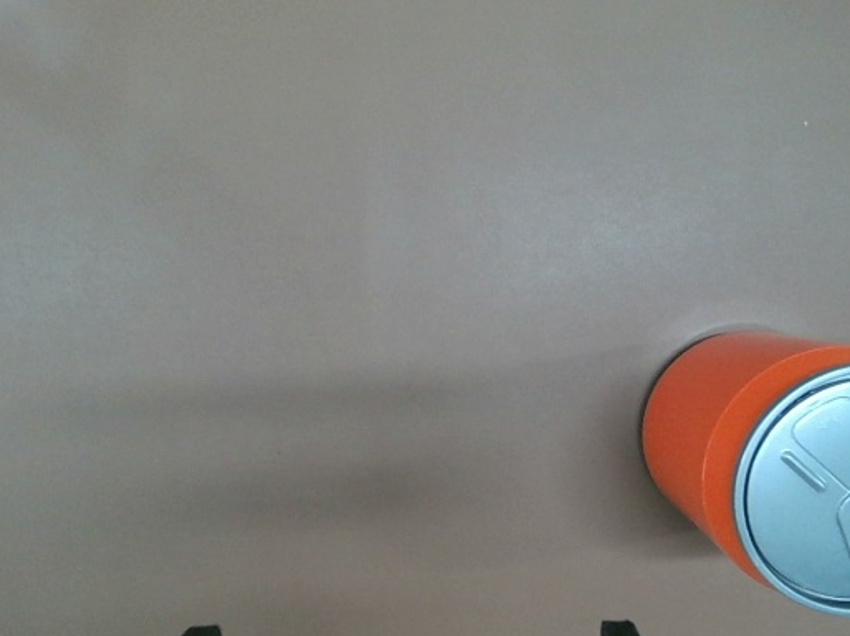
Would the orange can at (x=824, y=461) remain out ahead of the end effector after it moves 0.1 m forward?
yes
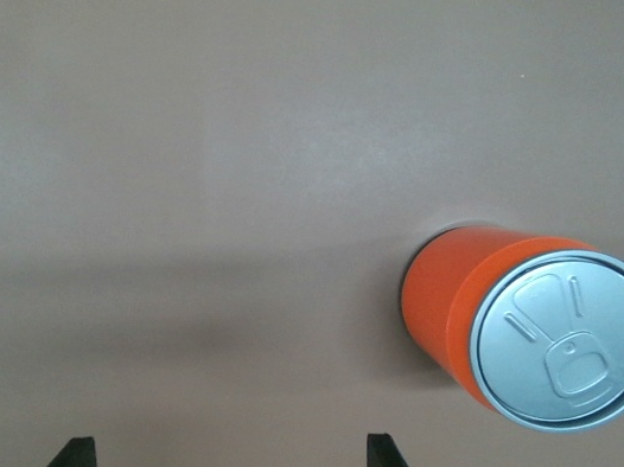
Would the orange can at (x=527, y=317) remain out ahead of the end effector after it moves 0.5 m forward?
no
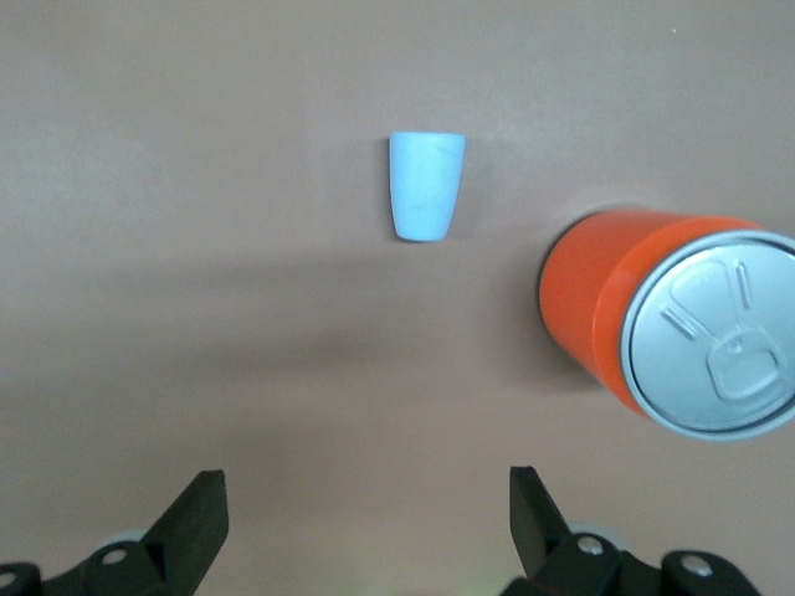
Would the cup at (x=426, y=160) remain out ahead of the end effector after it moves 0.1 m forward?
yes
